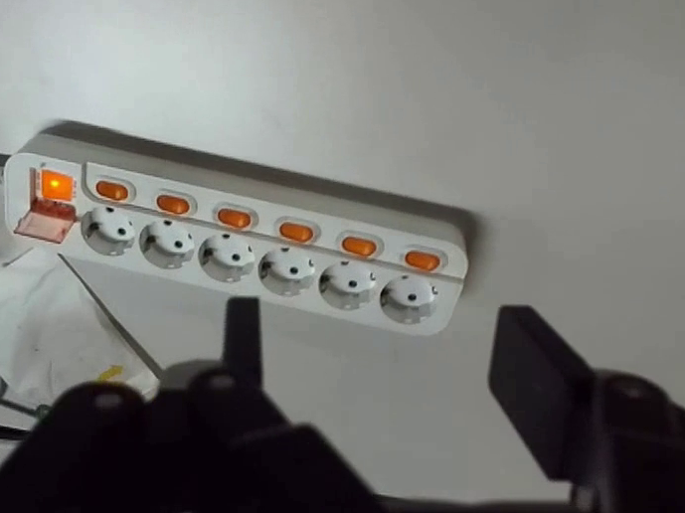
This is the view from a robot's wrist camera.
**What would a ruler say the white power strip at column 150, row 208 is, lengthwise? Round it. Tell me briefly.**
31 cm end to end.

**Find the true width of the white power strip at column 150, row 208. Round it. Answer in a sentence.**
My estimate is 9 cm.

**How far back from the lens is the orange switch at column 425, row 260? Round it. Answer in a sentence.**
The orange switch at column 425, row 260 sits about 47 cm away.

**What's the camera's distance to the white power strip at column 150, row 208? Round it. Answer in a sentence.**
The camera is 49 cm from the white power strip at column 150, row 208.

